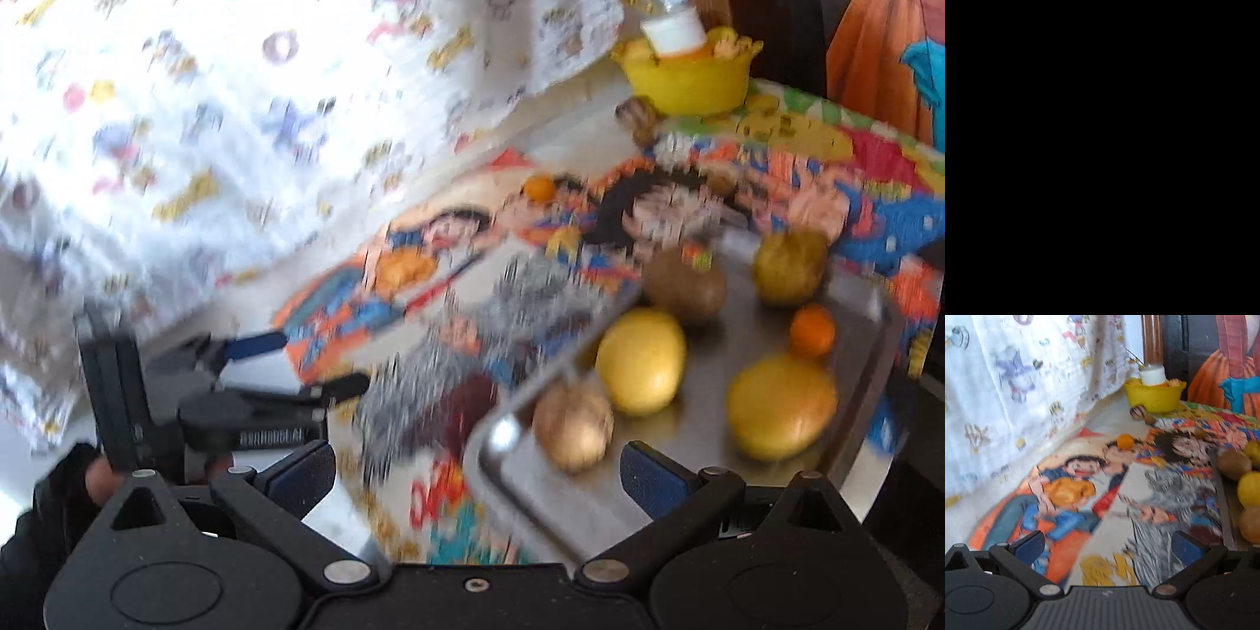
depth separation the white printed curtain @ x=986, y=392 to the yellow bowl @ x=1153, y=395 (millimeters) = 374
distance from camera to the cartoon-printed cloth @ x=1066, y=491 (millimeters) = 301
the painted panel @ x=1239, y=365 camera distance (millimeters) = 684
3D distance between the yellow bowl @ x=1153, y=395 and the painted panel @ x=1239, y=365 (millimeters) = 603
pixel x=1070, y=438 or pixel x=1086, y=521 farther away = pixel x=1070, y=438
